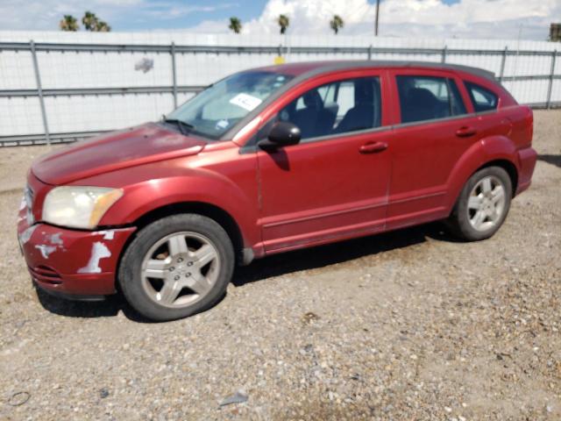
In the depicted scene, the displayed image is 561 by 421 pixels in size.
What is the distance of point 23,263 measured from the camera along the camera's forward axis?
14.3 ft

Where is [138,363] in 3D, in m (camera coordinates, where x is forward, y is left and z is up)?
(2.87, 0.86, -0.93)

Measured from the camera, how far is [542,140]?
1148cm

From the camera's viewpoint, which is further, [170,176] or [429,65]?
[429,65]

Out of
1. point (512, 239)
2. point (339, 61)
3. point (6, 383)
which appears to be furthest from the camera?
point (512, 239)

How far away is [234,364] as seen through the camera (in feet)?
9.35

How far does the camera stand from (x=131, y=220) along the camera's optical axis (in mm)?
3012

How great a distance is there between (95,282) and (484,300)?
2789 millimetres

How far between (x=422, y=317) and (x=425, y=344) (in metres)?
0.34

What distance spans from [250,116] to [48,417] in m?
2.25

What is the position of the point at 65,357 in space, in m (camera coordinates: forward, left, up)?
(2.96, 1.34, -0.91)

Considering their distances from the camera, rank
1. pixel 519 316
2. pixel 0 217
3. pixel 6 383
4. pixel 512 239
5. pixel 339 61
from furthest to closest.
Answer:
pixel 0 217
pixel 512 239
pixel 339 61
pixel 519 316
pixel 6 383

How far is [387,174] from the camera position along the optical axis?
3.94 m

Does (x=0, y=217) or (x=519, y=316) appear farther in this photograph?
(x=0, y=217)

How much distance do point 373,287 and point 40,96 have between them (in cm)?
972

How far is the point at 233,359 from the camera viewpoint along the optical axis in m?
2.90

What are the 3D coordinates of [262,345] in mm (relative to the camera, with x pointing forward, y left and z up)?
(3039, 115, -861)

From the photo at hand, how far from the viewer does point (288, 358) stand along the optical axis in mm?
2896

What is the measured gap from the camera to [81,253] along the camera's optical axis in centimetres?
299

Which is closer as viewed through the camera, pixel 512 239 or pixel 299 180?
pixel 299 180

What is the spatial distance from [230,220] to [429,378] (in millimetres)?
1655

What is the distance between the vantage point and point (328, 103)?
3.75 meters

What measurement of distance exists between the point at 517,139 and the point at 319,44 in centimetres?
1006
